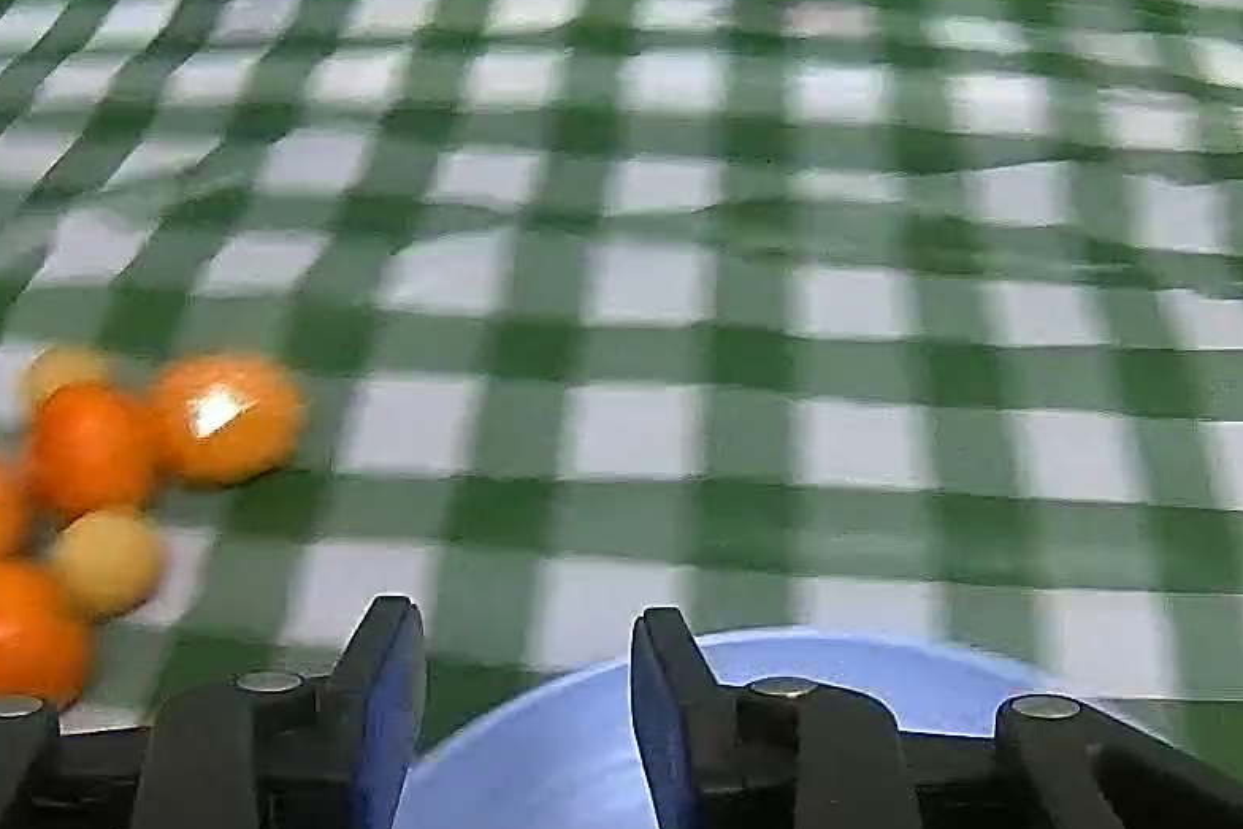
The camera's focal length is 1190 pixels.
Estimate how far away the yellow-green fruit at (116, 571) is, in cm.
28.9
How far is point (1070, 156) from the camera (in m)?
0.382
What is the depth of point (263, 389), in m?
0.301
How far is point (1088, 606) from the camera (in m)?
0.255
